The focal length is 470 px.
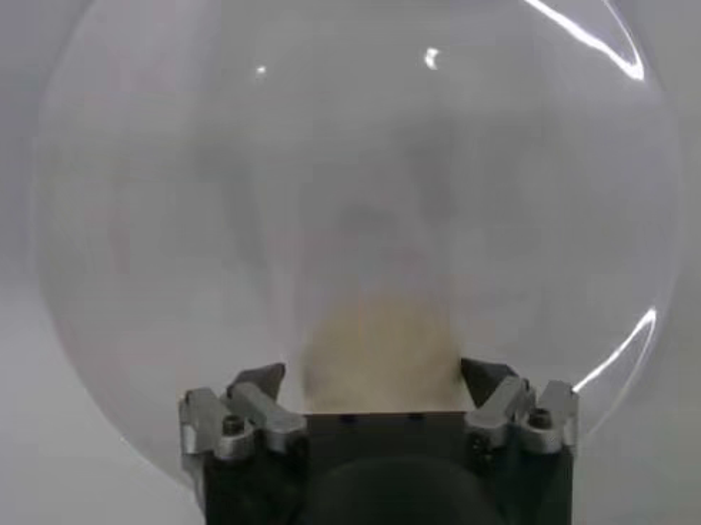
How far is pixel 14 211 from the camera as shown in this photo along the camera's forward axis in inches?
9.79

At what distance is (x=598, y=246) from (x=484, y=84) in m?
0.10

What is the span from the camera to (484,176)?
0.25 metres

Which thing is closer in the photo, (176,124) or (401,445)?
(401,445)

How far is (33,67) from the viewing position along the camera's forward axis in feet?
0.82

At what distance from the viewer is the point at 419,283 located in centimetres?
24.5

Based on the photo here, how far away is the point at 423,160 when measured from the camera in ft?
0.82

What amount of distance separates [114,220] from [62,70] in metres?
0.07

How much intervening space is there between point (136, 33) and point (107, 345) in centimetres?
15.3

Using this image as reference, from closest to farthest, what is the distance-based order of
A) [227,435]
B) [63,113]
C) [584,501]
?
1. [227,435]
2. [63,113]
3. [584,501]

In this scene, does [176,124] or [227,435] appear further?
[176,124]

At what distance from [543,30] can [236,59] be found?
0.16 m

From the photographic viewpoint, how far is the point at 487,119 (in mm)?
249

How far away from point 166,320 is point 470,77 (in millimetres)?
202

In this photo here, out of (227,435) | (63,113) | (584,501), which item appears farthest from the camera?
(584,501)

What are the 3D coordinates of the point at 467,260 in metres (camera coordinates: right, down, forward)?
(0.062, -0.001, 0.248)

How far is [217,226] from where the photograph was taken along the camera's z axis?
9.62 inches

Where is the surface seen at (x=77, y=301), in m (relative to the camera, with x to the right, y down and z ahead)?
(-0.133, 0.019, 0.231)

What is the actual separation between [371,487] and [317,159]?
168 mm

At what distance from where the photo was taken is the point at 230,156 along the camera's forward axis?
24.5 centimetres

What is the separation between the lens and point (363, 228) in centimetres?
24.6

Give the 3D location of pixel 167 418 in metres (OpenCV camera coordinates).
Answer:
(-0.092, 0.078, 0.236)

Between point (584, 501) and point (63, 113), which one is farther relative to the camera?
point (584, 501)
